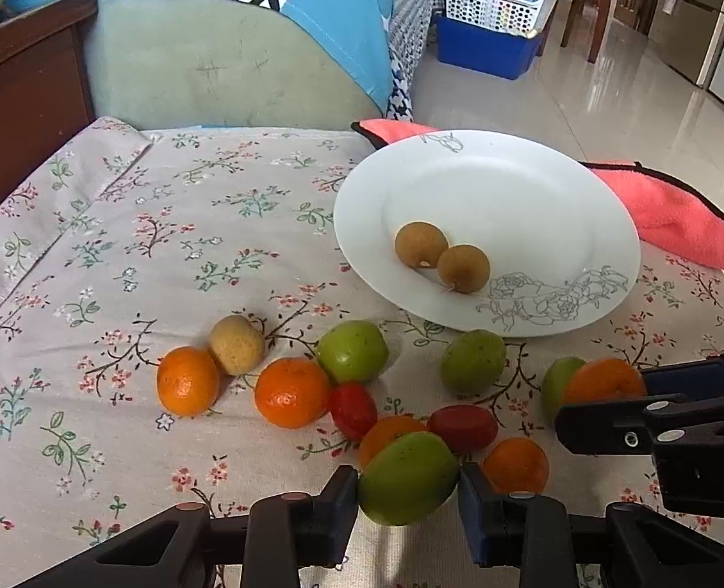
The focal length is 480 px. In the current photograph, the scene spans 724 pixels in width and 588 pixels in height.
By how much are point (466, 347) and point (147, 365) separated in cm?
16.3

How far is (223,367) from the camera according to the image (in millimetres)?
219

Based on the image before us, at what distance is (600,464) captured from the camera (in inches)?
7.66

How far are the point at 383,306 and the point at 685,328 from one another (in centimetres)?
20.1

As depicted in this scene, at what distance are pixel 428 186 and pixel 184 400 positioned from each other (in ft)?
0.74

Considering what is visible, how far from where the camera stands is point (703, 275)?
1.025 ft

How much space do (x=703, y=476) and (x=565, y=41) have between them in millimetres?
2807

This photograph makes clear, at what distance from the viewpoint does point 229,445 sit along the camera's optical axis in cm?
20.1

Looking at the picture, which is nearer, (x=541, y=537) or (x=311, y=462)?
(x=541, y=537)

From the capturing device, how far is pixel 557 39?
7.659ft

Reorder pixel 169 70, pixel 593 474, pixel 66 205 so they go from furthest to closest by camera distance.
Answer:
pixel 169 70
pixel 66 205
pixel 593 474

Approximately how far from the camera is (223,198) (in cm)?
35.5

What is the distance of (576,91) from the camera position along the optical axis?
5.367ft

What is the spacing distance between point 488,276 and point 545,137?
117.2cm

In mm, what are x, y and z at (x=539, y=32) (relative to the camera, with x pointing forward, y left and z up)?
(1542, -634, 1021)

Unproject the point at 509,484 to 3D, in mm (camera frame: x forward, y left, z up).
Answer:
(167, -56, -73)

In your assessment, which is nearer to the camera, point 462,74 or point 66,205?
point 66,205

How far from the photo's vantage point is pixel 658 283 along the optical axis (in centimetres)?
29.8

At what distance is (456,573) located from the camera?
159 mm

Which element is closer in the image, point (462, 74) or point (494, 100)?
point (494, 100)

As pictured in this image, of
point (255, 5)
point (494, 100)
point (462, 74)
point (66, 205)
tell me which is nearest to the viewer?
point (66, 205)

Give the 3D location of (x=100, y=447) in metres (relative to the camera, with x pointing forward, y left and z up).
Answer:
(0.198, 0.128, -0.068)

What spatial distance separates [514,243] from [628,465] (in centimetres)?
16.1
